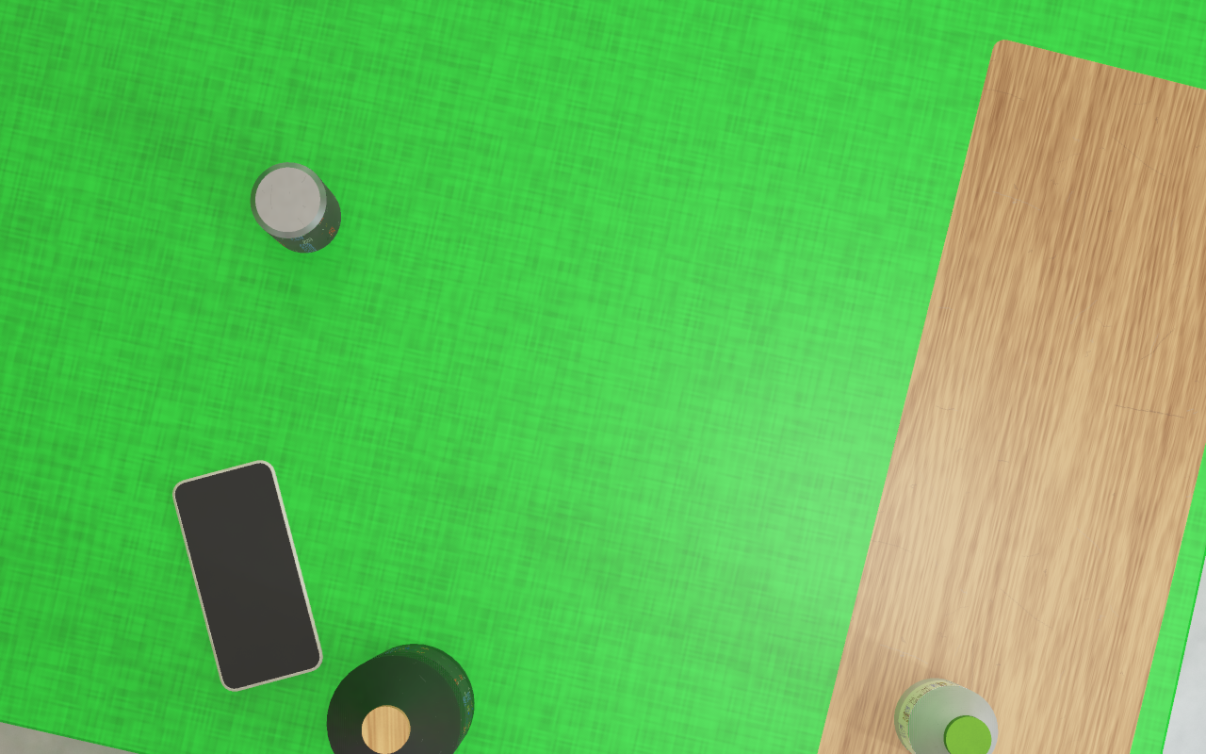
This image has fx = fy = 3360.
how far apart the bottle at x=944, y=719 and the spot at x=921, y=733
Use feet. around 0.1 feet
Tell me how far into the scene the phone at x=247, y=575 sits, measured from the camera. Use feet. around 8.0 feet
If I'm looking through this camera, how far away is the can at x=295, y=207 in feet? around 7.6 feet
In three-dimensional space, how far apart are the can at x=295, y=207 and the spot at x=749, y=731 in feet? around 1.7 feet
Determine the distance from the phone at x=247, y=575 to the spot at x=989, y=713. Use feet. around 1.8 feet
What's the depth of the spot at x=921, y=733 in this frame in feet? around 7.5 feet
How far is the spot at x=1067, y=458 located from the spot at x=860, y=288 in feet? around 0.6 feet
